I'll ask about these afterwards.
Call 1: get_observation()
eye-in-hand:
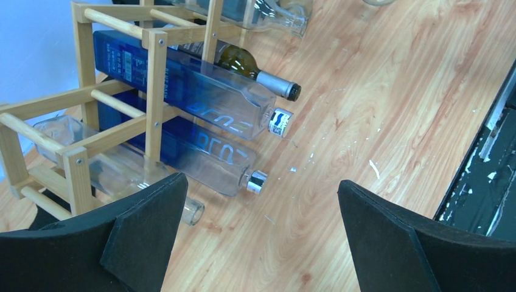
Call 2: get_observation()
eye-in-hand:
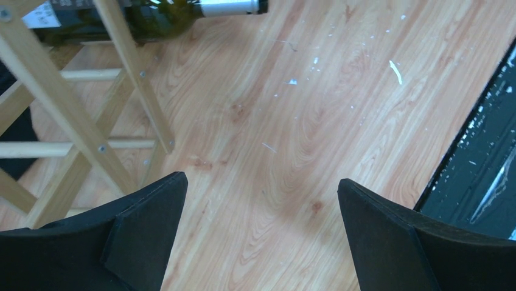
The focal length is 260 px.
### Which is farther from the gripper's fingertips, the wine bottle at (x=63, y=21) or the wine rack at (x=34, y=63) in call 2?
wine bottle

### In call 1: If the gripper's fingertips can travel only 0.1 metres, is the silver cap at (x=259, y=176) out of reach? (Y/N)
Y

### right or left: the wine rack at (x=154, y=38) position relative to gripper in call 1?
left

